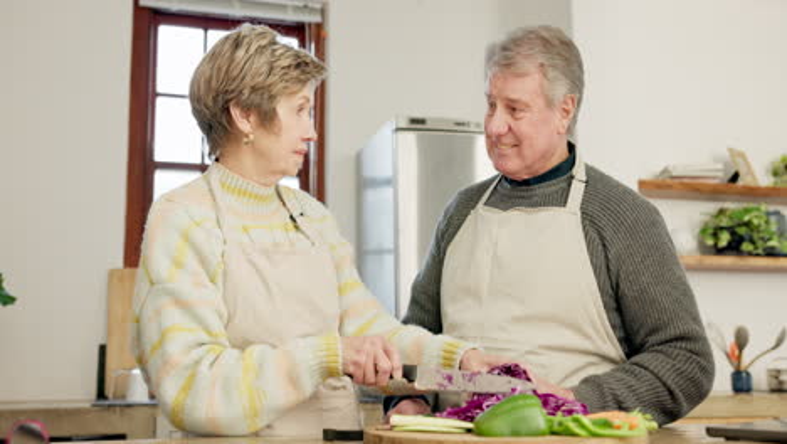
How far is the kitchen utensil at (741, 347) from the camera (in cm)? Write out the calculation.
Edge pixels: (742, 325), (742, 369)
Physical size ~ 17.1 cm
Apparent size = 369 - 325 = 44 px
Focal length ~ 890 px
Depth = focal length * physical size / apparent size = 890 * 17.1 / 44 = 345.9 cm
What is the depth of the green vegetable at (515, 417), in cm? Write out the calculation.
Edge pixels: (473, 424), (548, 422)
Physical size ~ 8.1 cm
Apparent size = sqrt((548 - 473)**2 + (424 - 422)**2) = 75 px
Depth = focal length * physical size / apparent size = 890 * 8.1 / 75 = 96.1 cm
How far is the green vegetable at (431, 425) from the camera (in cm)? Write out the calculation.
Edge pixels: (389, 422), (473, 425)
Physical size ~ 9.5 cm
Apparent size = sqrt((473 - 389)**2 + (425 - 422)**2) = 84 px
Depth = focal length * physical size / apparent size = 890 * 9.5 / 84 = 100.7 cm
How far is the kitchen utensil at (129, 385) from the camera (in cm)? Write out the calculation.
Edge pixels: (107, 394), (150, 394)
Physical size ~ 14.9 cm
Apparent size = 150 - 107 = 43 px
Depth = focal length * physical size / apparent size = 890 * 14.9 / 43 = 308.4 cm
